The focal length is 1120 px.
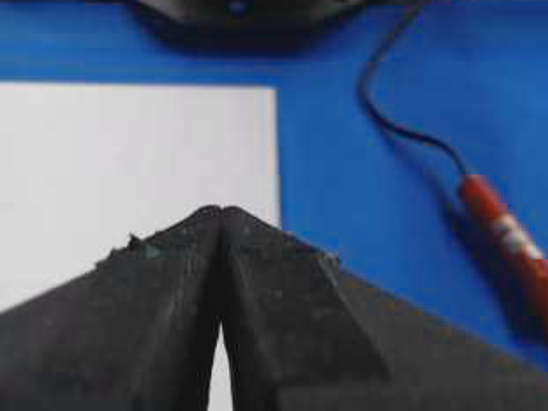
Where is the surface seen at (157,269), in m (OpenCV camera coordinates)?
(-0.012, 0.007, 0.117)

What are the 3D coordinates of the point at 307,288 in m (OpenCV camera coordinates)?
(0.003, 0.008, 0.113)

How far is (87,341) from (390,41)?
61.5 centimetres

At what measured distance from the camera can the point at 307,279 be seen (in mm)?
117

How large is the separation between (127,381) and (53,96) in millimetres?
561

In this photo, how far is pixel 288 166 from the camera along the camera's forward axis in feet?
1.891

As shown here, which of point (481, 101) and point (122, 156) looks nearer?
point (122, 156)

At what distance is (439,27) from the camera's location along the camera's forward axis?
71.5 centimetres

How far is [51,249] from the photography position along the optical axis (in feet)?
1.663

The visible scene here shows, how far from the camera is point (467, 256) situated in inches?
20.56

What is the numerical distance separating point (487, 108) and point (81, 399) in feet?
1.903

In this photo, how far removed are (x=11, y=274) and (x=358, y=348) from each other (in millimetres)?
421

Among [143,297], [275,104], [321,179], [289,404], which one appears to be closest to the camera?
[289,404]

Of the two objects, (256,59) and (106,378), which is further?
(256,59)

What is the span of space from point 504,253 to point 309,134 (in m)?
0.140

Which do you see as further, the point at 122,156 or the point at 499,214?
the point at 122,156

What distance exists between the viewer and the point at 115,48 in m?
0.672

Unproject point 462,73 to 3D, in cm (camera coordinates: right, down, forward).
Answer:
(11.1, -7.8, 66.7)

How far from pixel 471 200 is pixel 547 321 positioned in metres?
0.084

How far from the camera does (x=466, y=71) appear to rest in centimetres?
66.7

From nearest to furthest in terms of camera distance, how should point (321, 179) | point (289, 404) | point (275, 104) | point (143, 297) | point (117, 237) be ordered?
point (289, 404) → point (143, 297) → point (117, 237) → point (321, 179) → point (275, 104)

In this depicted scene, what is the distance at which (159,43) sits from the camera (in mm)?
681

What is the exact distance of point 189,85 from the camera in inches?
25.17
